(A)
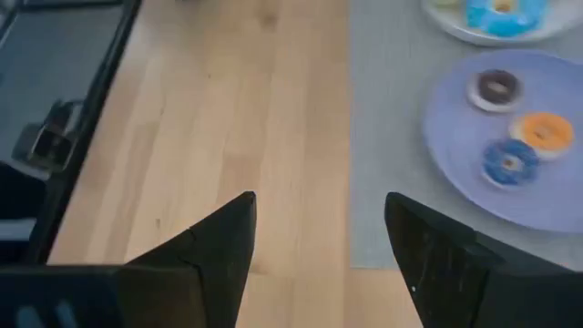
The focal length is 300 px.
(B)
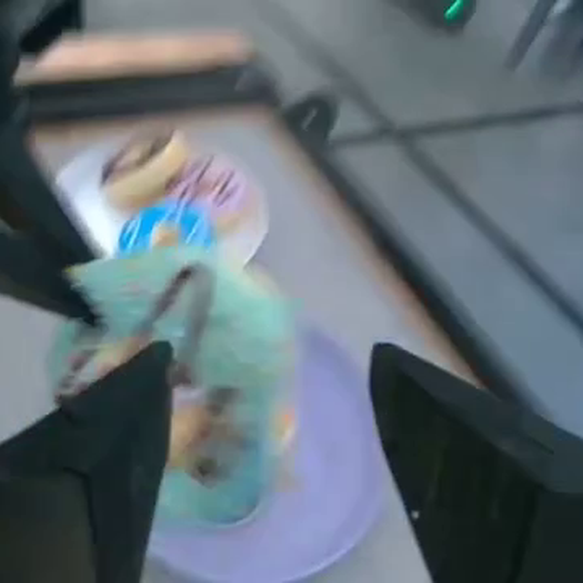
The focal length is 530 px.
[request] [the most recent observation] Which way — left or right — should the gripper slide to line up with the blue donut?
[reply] left
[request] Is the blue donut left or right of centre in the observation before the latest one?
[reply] right
